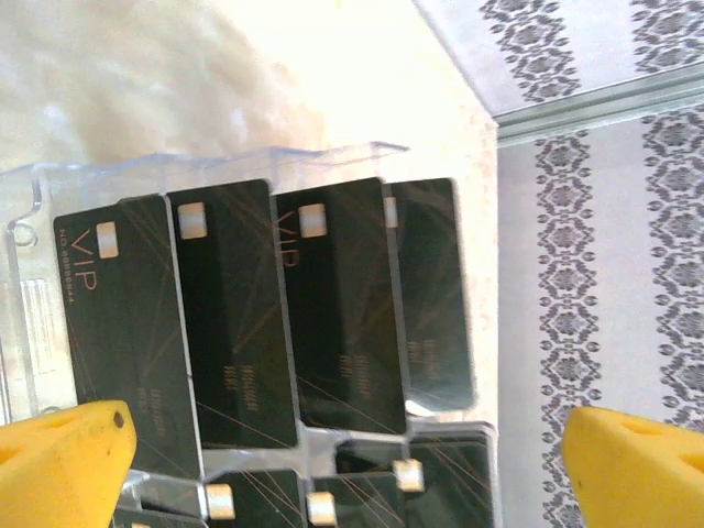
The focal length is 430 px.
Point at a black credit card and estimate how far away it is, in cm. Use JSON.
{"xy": [233, 290], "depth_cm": 13.6}
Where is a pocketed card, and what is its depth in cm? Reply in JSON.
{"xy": [116, 248], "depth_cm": 13.4}
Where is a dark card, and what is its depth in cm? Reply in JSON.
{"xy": [265, 488], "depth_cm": 13.7}
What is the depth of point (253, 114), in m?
0.230
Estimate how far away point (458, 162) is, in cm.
47.4
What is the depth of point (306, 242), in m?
0.150
